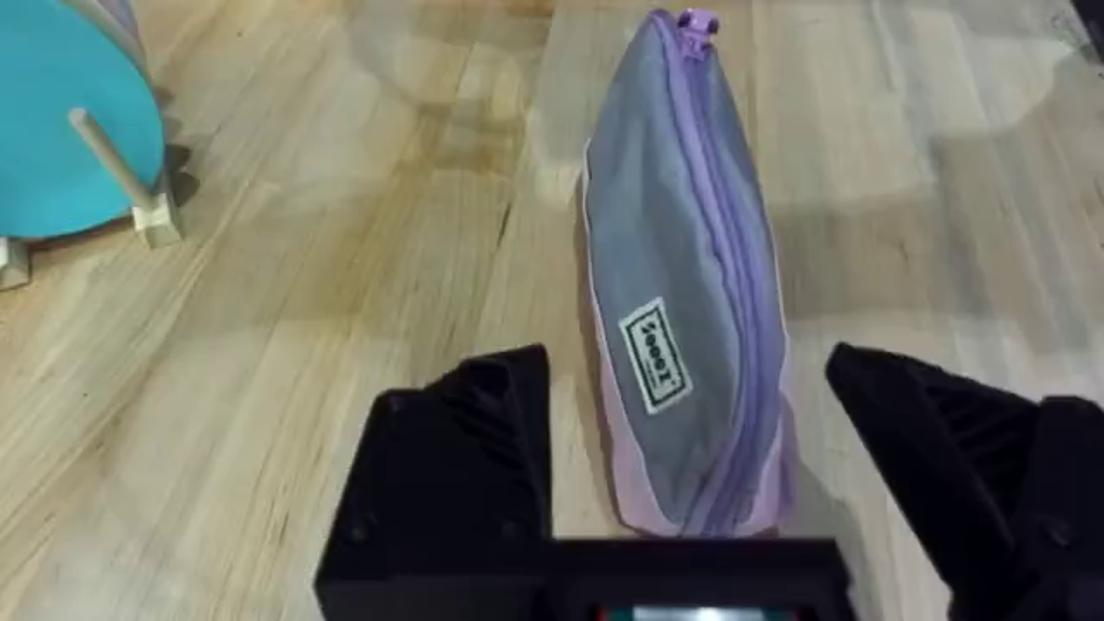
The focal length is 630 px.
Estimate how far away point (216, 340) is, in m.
0.282
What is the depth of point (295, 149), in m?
0.348
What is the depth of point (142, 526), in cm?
23.9
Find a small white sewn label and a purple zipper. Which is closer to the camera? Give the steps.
Small white sewn label: pixel (652, 333), depth ≈ 22.8 cm
Purple zipper: pixel (728, 259), depth ≈ 20.7 cm
Comparison: 20.7 < 22.8
Closer: purple zipper
